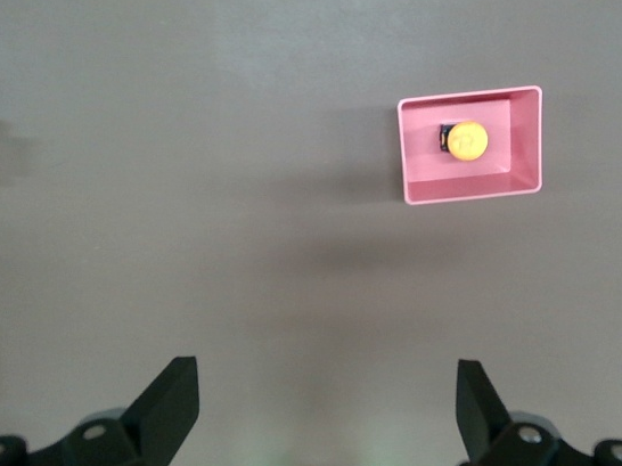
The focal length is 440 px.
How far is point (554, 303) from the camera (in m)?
0.571
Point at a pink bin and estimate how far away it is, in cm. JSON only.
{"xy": [508, 169], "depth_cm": 52.4}
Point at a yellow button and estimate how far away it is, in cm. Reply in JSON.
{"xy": [467, 140], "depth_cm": 43.4}
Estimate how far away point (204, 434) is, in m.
0.615
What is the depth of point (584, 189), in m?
0.533
